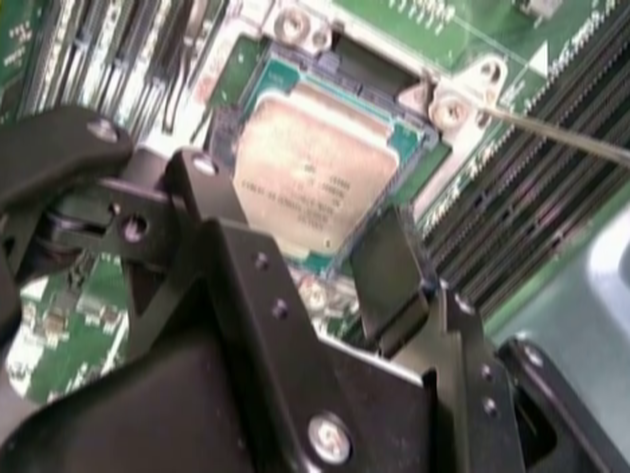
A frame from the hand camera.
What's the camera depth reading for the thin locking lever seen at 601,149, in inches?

4.3 inches

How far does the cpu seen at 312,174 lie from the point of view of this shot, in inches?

5.7 inches

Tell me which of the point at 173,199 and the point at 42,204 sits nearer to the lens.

the point at 42,204

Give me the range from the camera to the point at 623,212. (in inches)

6.6 inches

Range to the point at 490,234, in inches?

6.5 inches

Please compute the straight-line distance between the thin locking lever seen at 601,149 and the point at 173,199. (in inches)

3.4 inches

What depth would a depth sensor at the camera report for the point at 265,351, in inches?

2.8 inches

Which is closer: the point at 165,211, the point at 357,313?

the point at 165,211

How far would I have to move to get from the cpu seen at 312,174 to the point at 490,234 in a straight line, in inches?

2.3 inches

